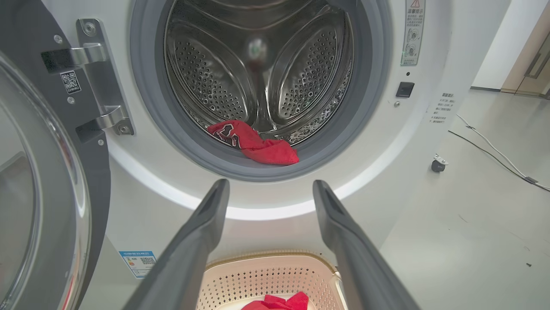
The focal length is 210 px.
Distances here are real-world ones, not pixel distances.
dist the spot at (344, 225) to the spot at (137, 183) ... 328 mm
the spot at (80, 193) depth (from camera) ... 141 mm
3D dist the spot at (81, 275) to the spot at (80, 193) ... 64 mm
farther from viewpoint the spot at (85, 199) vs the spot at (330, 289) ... The spot at (330, 289)
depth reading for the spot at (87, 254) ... 155 mm
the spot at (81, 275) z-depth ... 149 mm
